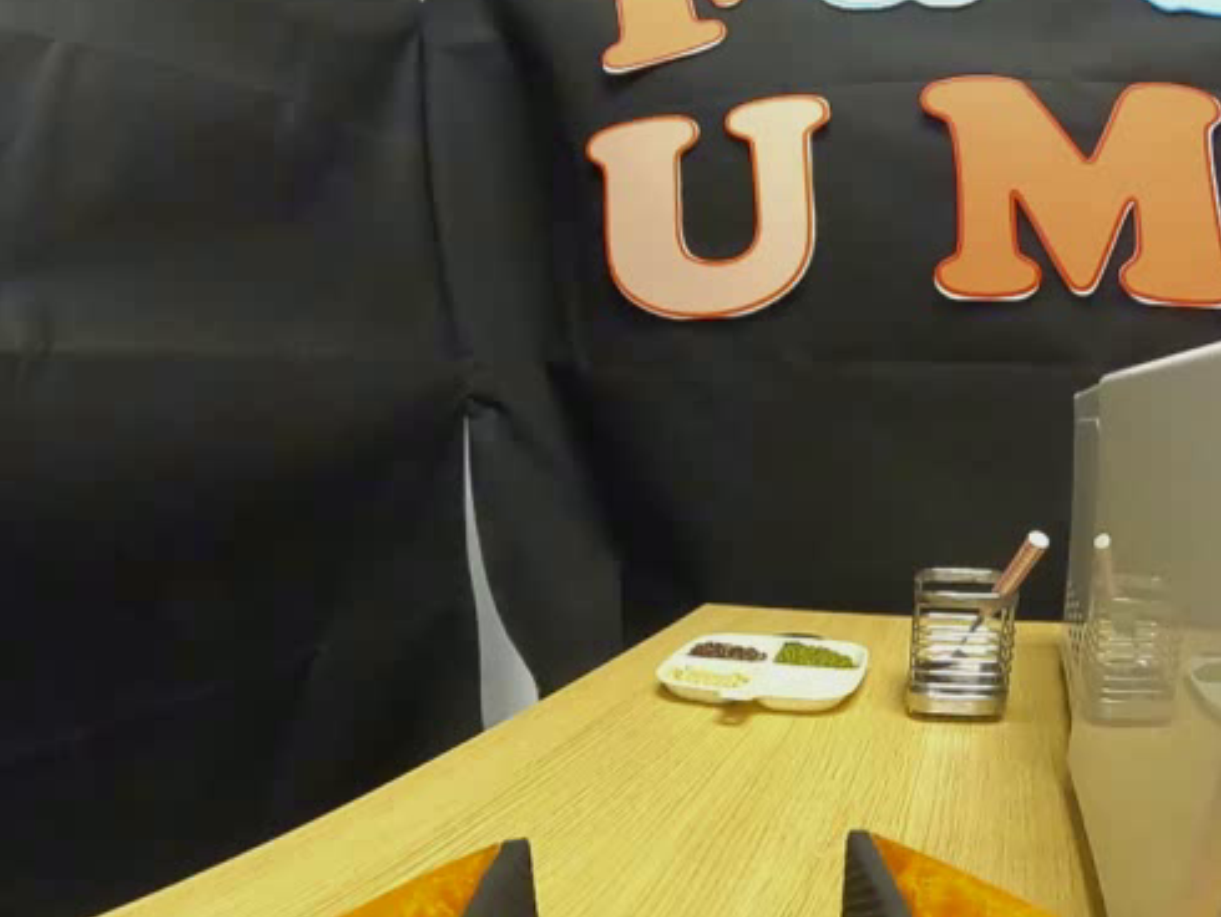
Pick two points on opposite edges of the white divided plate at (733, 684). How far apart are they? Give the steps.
Physical size ~ 16.8 cm
Edges: (659, 672), (865, 672)
Apparent size = 865 - 659 = 206 px
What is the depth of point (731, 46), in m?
0.874
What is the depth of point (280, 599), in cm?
75.7
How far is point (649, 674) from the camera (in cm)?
65.2
